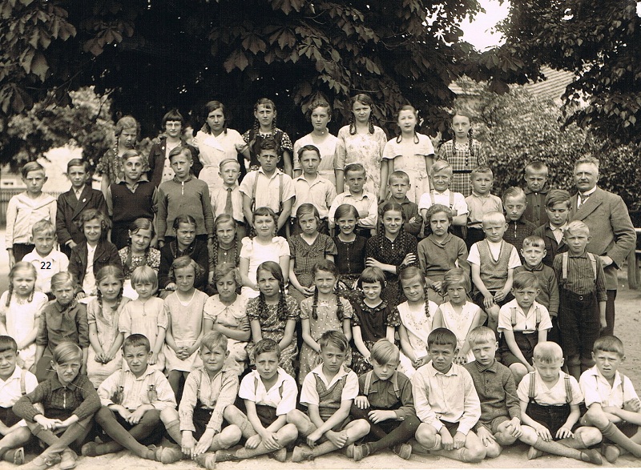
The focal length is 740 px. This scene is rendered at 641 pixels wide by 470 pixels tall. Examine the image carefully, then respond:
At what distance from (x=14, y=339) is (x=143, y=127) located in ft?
17.3

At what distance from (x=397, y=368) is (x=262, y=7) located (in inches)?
185

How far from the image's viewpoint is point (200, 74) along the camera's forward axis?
9.85 meters

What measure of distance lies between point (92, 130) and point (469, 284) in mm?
14206

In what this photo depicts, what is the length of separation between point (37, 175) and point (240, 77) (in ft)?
9.95

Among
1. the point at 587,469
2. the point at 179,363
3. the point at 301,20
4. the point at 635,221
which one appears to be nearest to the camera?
the point at 587,469

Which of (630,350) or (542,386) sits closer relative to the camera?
(542,386)

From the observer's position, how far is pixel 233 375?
5.44m

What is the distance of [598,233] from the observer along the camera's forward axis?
657 cm

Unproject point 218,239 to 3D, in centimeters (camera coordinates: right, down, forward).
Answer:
(-93, 4, 670)

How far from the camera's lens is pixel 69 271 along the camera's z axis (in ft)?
20.4

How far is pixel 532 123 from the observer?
16016 mm

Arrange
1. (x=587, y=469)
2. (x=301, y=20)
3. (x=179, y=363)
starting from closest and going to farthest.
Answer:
(x=587, y=469)
(x=179, y=363)
(x=301, y=20)

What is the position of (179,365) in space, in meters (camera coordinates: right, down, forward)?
(-1.12, 1.04, 5.85)

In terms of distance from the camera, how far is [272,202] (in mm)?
6938

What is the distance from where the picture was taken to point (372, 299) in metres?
5.96

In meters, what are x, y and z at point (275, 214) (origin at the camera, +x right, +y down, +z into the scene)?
(-0.42, -0.19, 6.85)

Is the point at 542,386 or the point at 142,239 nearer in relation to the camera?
the point at 542,386

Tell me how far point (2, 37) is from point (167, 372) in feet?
14.1

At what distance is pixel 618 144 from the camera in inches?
403

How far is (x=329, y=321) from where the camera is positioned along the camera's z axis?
589 cm

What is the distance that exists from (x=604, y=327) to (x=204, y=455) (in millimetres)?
3491

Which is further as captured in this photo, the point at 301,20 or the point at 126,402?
the point at 301,20
